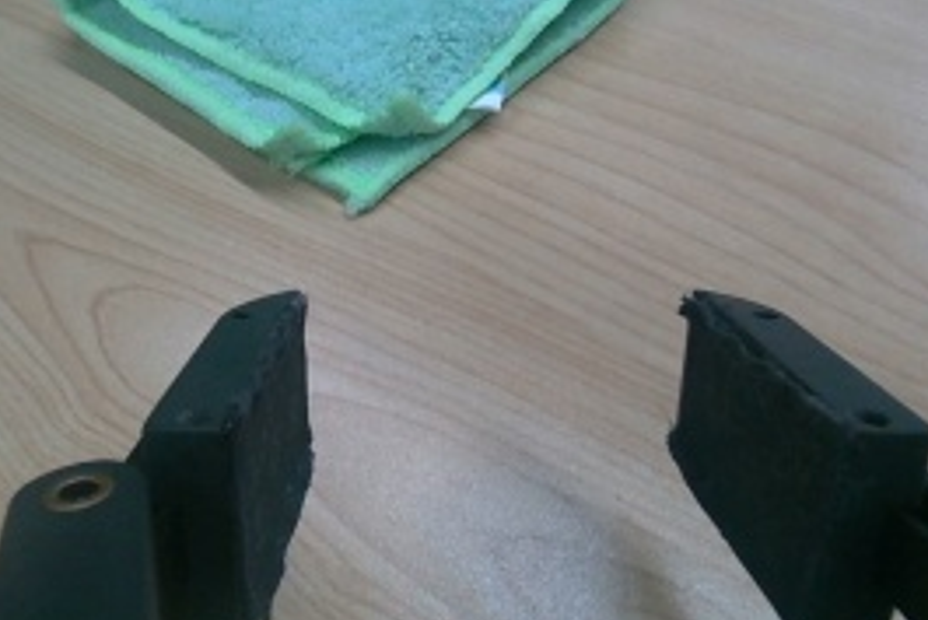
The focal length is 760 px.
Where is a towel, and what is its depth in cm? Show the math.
Pixel: (341, 15)
Opposite edges: (96, 49), (572, 49)
Size in pixels = 572 - 96 = 476 px
Physical size: about 13.1 cm
Depth = focal length * physical size / size in pixels = 760 * 13.1 / 476 = 20.9 cm
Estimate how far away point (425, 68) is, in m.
0.188
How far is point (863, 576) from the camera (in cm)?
6.9
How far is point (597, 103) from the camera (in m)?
0.197
